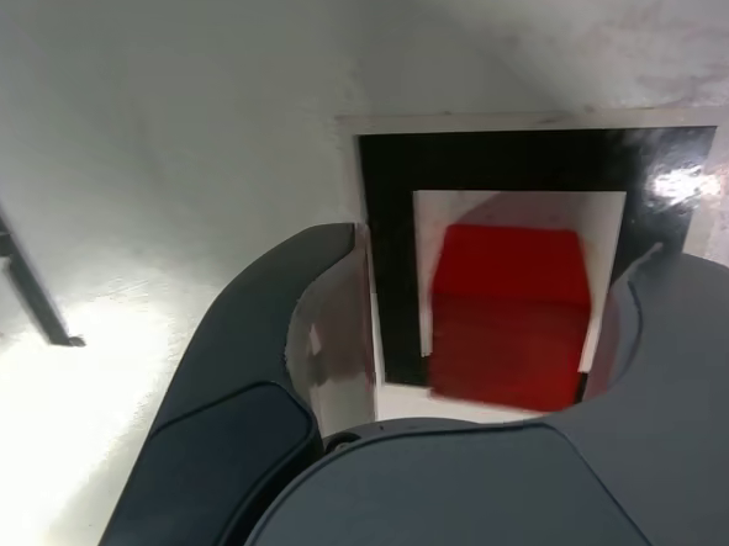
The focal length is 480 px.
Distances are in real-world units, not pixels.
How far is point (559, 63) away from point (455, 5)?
0.03m

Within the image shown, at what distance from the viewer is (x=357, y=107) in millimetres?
146

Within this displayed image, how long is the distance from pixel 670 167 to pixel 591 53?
0.04 meters

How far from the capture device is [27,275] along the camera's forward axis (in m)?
0.23

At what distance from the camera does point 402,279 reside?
0.572ft

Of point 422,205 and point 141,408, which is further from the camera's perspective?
point 141,408

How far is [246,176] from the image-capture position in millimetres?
169

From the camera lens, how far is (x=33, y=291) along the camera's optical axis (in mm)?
239

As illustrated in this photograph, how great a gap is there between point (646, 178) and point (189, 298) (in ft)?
0.58

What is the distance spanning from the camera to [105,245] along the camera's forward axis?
20.8cm

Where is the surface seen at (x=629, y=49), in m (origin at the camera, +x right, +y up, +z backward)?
(0.066, 0.056, -0.119)

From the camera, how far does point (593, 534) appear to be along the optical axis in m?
0.05

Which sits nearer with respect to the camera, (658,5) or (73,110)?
(658,5)

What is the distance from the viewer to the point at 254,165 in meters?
0.17

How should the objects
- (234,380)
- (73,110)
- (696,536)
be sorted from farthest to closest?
(73,110), (234,380), (696,536)

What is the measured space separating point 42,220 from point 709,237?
25.2 cm

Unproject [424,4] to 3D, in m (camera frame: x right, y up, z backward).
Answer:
(0.016, 0.071, -0.126)

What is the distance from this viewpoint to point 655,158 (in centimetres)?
13.1

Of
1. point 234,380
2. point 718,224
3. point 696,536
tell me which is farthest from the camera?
point 718,224

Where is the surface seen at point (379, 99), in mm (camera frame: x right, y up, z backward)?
(4, 51, -142)

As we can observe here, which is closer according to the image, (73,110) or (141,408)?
(73,110)

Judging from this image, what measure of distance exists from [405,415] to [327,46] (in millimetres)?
151

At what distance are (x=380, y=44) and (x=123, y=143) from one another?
10.3cm
